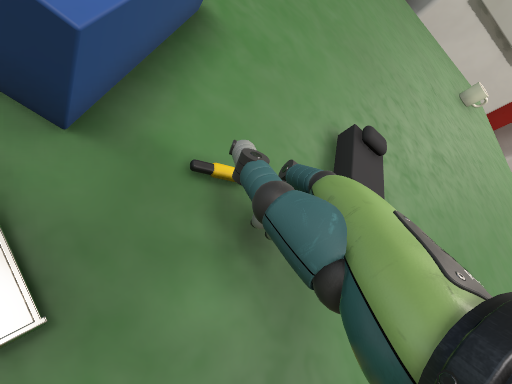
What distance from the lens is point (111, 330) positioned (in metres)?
0.148

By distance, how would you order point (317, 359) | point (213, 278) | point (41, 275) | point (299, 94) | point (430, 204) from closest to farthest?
point (41, 275), point (213, 278), point (317, 359), point (299, 94), point (430, 204)

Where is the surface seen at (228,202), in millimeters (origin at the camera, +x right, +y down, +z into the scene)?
(-23, 9, 228)

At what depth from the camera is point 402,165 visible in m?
0.482

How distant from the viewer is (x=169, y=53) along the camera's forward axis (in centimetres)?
25.5

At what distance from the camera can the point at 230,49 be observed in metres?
0.315

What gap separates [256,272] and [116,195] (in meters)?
0.116

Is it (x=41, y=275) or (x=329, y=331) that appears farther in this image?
(x=329, y=331)

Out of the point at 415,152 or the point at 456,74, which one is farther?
the point at 456,74

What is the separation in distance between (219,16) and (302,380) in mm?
379

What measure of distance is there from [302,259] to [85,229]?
130 mm

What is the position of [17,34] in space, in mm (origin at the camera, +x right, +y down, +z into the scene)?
(-110, -72, 127)

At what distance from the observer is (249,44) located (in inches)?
13.51

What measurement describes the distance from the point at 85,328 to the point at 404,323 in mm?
150

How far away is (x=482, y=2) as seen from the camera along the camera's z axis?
1.703 m

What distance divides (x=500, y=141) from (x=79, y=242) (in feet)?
11.860

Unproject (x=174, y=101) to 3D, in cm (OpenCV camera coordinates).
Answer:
(-7.0, -7.8, 23.6)

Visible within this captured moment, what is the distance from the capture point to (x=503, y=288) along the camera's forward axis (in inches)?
21.20

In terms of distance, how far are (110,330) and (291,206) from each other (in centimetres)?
12.1

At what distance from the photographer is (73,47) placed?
4.89 inches

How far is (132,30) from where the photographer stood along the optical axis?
0.558ft

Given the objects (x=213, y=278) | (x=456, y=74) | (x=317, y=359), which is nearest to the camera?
(x=213, y=278)

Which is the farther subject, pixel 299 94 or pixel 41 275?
pixel 299 94
